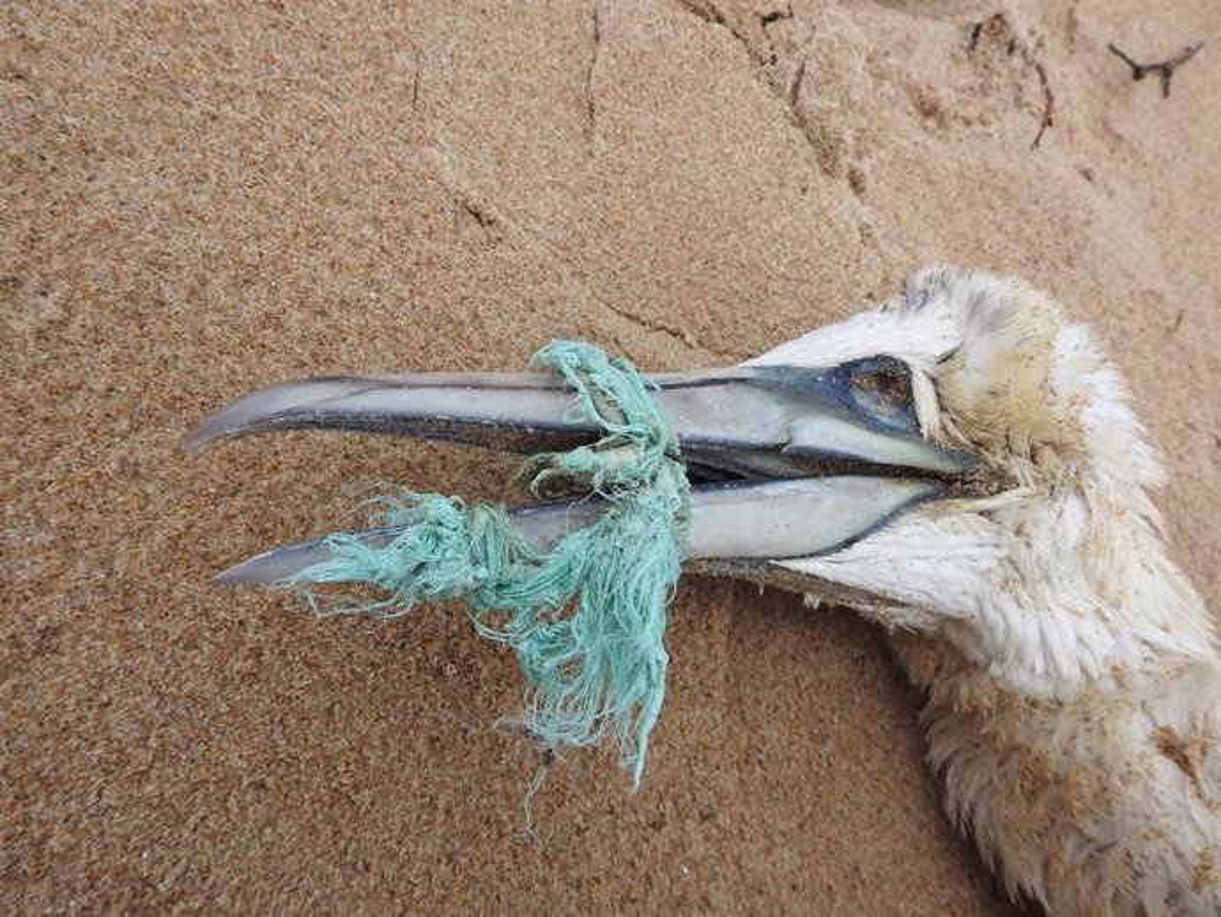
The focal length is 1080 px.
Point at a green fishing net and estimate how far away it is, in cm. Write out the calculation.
Position in the image: (561, 583)
Edge pixels: (526, 724), (614, 360)
Span in pixels = √((614 - 526)² + (724 - 360)²) = 374 px
True span ≈ 6.7 cm
Depth = focal length × true span / span in pixels = 1080 × 6.7 / 374 = 19.3 cm
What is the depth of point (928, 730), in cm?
27.4
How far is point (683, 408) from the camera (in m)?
0.206
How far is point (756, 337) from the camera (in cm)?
27.4
